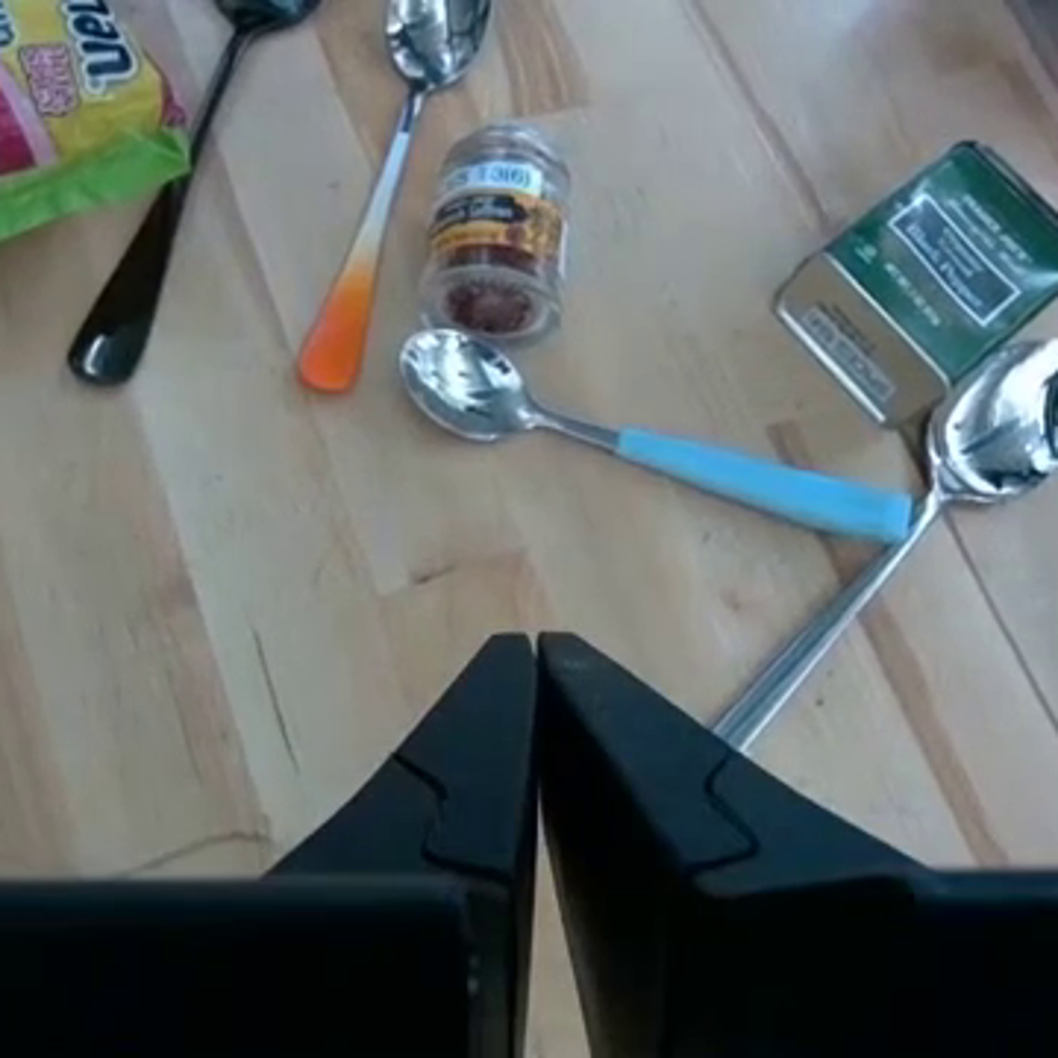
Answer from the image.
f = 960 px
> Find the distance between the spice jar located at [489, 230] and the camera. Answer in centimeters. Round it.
26 cm.
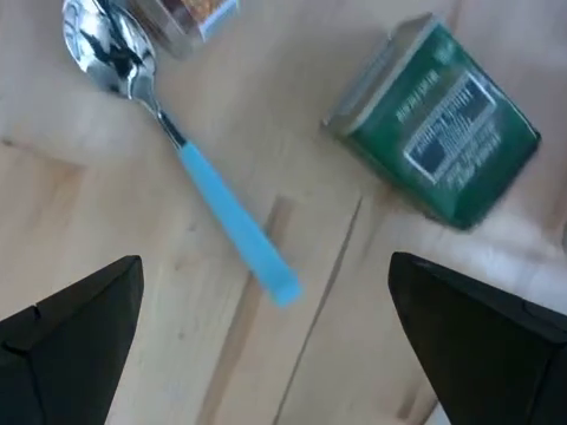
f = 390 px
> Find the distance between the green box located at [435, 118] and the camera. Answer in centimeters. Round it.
16 cm.
